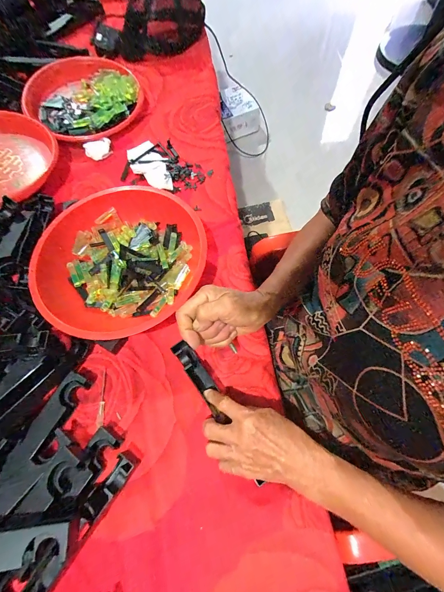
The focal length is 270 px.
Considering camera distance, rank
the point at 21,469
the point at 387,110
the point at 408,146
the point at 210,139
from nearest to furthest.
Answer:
1. the point at 408,146
2. the point at 387,110
3. the point at 21,469
4. the point at 210,139

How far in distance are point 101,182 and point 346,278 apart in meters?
0.538

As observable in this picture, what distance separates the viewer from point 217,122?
0.599 m

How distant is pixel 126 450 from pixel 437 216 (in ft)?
1.307

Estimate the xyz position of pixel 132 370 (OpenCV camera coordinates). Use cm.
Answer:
(-12.9, 10.7, 39.0)

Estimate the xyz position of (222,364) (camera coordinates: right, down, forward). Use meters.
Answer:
(0.001, 0.098, 0.389)

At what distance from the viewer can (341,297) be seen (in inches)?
10.03

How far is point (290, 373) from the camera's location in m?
0.389

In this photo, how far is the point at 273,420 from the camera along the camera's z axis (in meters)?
0.297

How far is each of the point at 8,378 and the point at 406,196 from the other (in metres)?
0.499

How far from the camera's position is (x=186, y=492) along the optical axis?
0.322 m

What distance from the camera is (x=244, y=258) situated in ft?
1.497

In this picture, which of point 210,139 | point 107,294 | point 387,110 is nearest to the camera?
point 387,110

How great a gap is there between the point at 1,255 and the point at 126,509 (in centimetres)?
40.6

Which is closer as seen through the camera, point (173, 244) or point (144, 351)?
point (144, 351)

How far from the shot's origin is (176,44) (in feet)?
2.799

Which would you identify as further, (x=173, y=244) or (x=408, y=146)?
(x=173, y=244)

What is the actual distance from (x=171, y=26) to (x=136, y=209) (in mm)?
712

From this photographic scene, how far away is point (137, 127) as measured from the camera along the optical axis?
0.604 m

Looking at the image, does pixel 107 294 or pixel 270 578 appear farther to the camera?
pixel 107 294

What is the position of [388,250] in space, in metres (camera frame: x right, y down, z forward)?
(0.127, -0.035, 0.206)

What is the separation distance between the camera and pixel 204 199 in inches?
20.46

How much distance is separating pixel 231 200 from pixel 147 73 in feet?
1.522
